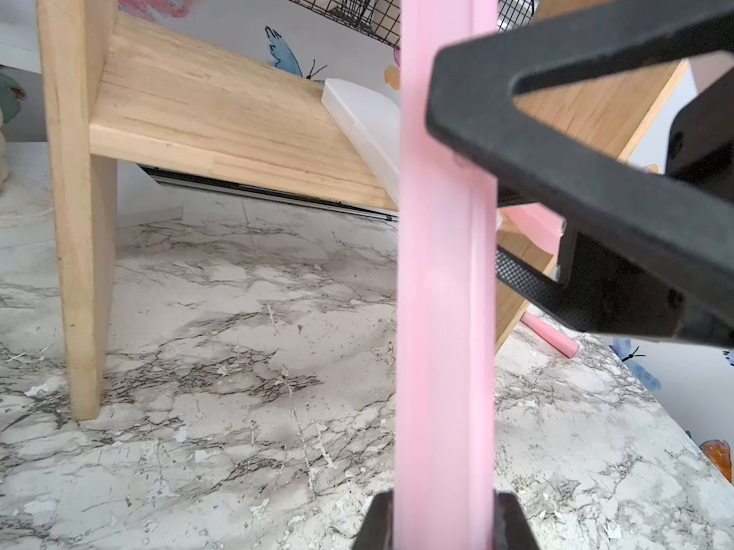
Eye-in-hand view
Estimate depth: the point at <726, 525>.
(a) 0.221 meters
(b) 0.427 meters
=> (b)
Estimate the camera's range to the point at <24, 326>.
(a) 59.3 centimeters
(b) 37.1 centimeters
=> (b)
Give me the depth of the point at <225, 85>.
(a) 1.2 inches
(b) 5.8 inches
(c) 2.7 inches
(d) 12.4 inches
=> (d)
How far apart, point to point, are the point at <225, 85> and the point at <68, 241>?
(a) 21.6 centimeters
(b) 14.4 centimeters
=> (b)
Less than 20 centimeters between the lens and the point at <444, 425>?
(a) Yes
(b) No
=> (a)
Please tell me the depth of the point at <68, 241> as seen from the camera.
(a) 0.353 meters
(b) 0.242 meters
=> (b)
